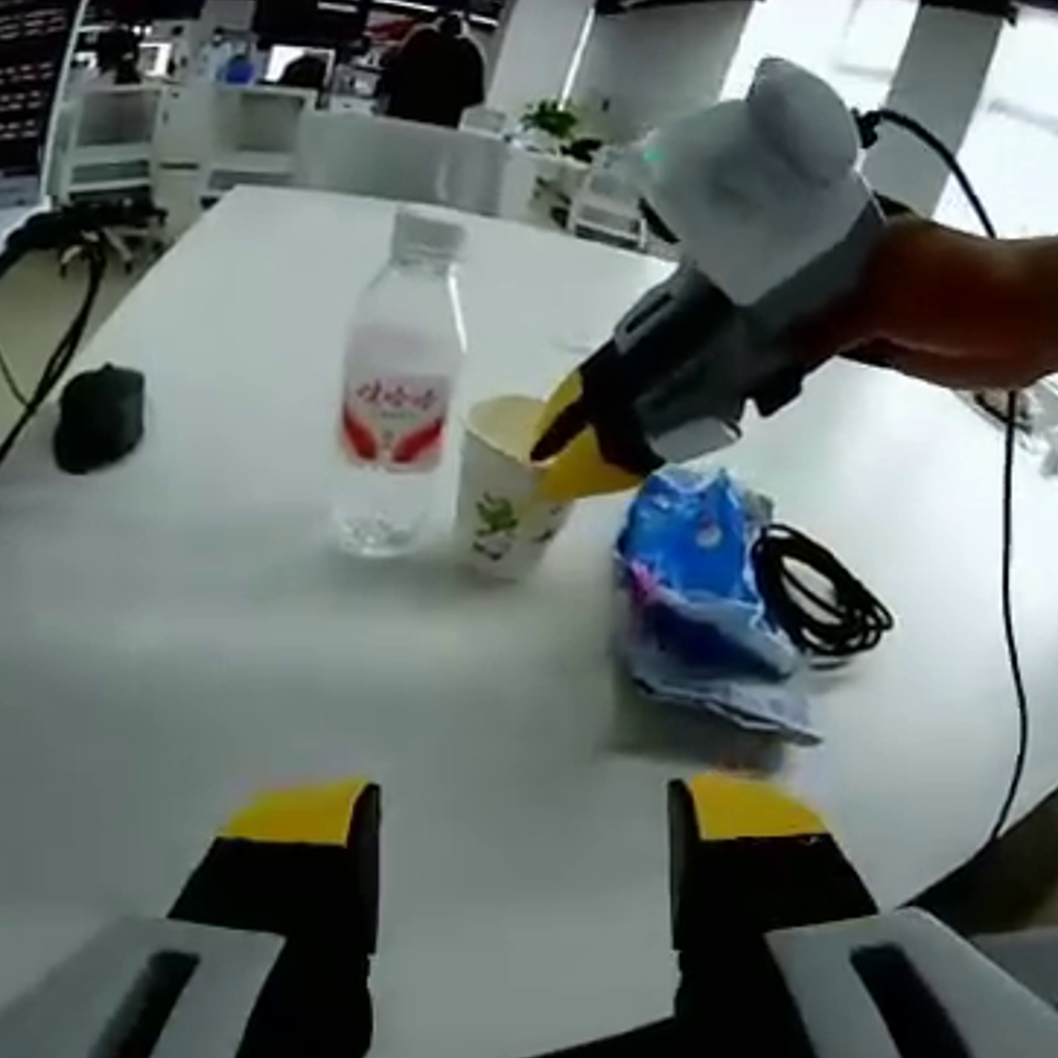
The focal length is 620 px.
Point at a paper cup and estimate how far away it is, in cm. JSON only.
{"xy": [511, 523], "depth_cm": 31.0}
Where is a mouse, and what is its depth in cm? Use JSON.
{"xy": [103, 403], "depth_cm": 30.0}
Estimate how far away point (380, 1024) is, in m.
0.145
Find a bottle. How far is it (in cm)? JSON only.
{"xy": [406, 345], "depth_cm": 24.2}
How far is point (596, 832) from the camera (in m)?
0.226
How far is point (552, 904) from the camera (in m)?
0.197
